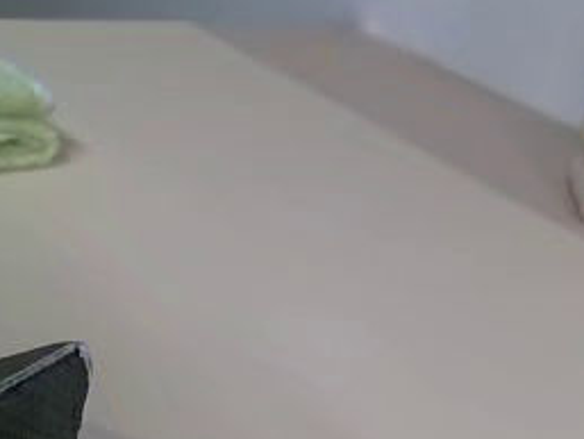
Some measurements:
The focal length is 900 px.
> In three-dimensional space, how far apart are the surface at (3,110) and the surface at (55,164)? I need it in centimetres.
around 4.3 centimeters
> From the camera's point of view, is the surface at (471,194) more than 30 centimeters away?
yep
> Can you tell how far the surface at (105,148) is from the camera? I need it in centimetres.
around 50.1 centimeters
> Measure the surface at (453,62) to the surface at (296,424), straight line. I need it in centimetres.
around 58.6 centimeters
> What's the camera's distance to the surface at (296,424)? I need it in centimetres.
around 29.6 centimeters
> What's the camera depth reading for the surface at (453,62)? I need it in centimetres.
around 82.5 centimeters
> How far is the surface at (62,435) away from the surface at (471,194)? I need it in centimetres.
around 47.8 centimeters
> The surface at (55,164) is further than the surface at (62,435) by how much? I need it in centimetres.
around 37.8 centimeters
